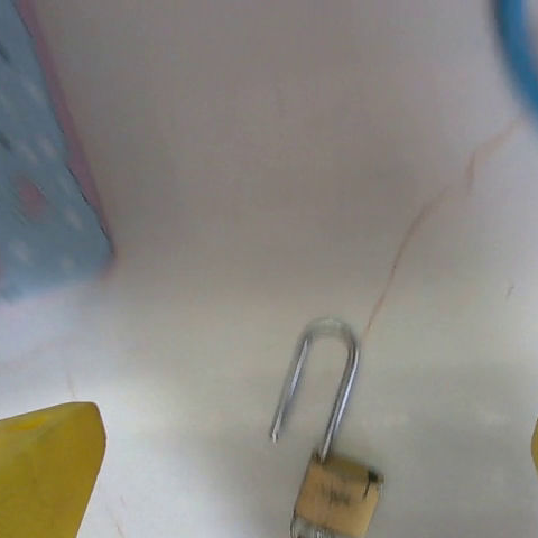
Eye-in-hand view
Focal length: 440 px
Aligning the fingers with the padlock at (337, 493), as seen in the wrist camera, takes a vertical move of 0.081 metres down.
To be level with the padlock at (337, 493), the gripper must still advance 0.043 metres.
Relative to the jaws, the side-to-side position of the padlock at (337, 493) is 0.008 metres right.
